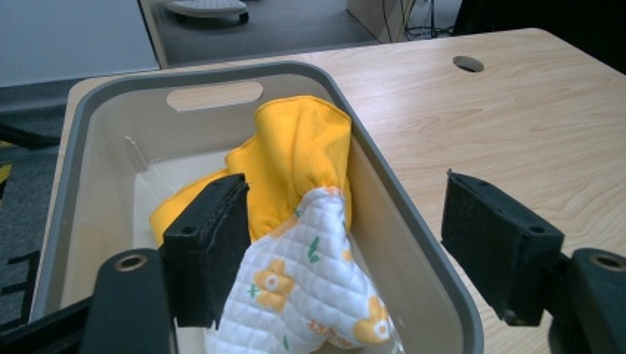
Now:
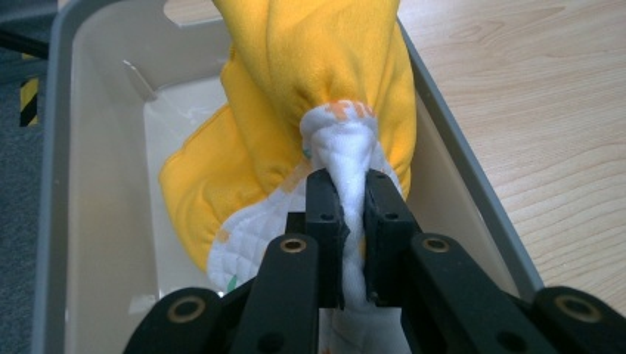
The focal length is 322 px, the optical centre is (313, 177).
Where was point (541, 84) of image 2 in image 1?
[471, 163]
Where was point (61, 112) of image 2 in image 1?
[74, 169]
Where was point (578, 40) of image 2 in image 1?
[494, 132]
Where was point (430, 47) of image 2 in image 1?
[382, 135]
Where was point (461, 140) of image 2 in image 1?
[402, 192]
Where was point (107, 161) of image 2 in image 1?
[102, 215]
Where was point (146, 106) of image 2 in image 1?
[138, 176]
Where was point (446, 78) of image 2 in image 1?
[396, 158]
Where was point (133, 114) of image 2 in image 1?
[126, 181]
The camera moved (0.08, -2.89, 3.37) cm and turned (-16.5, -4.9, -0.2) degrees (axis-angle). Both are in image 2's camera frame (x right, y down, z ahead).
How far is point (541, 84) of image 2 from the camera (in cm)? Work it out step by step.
Match in image 1: (471, 163)
Lens distortion: small
Without the rotation = (471, 163) rotated by (16.5, 4.9, 0.2) degrees = (518, 64)
Disparity in x = 518 - 541 = -23 px
Pixels from centre = 518 - 313 = 205 px
Depth = (focal length * move right - pixels from centre * move ahead) / disparity = (322 * 0.08 - 205 * 3.37) / (-23) = (25.76 - 690.85) / (-23) = -665.09 / (-23) = 28.9 cm
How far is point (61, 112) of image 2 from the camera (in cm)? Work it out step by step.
Match in image 1: (74, 169)
Lens distortion: small
Without the rotation = (74, 169) rotated by (16.5, 4.9, 0.2) degrees = (104, 75)
Disparity in x = 104 - 61 = 43 px
Pixels from centre = 104 - 313 = -209 px
Depth = (focal length * move right - pixels from centre * move ahead) / disparity = (322 * 0.08 - (-209) * 3.37) / 43 = (25.76 - (-704.33)) / 43 = 730.09 / 43 = 17.0 cm
